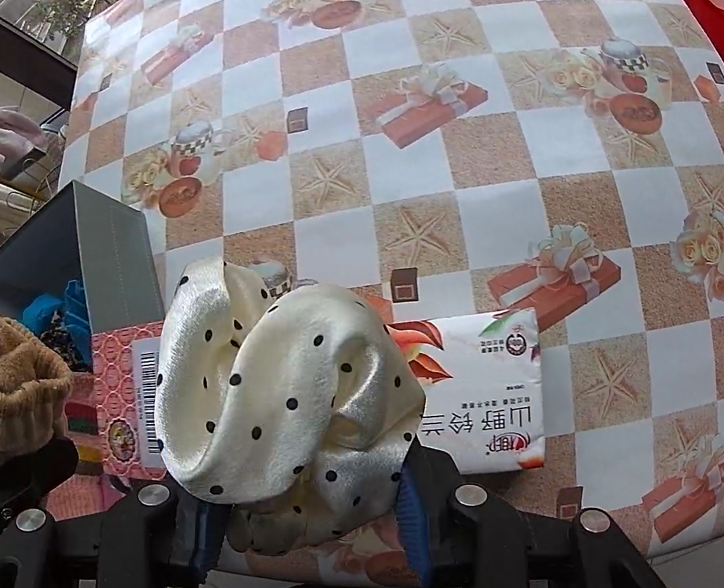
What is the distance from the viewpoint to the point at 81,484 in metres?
0.29

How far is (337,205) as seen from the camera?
330 millimetres

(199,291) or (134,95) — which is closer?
(199,291)

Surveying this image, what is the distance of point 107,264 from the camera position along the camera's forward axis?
29.6 cm

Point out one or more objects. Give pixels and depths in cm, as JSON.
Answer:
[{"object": "checkered tablecloth", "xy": [444, 113], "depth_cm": 32.1}, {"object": "tissue pack", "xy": [472, 386], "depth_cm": 22.5}, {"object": "cream polka-dot scrunchie", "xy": [281, 380], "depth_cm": 7.9}]

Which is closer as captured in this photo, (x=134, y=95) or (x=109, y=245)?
(x=109, y=245)

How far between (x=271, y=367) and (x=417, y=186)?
26.4 centimetres

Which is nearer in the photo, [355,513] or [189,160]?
[355,513]

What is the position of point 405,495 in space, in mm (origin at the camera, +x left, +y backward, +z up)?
(-11, -88, -45)

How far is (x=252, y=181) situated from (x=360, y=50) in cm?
16.2

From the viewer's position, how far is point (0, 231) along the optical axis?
3.544ft

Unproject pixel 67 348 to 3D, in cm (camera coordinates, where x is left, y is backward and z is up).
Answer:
(27.3, -32.3, -5.0)

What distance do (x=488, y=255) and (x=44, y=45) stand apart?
1180 mm

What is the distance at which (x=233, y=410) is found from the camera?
0.237 feet

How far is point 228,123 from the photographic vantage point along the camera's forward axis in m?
0.37

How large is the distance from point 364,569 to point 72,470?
238 millimetres

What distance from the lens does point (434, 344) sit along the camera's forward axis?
235 mm

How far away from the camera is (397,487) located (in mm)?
92
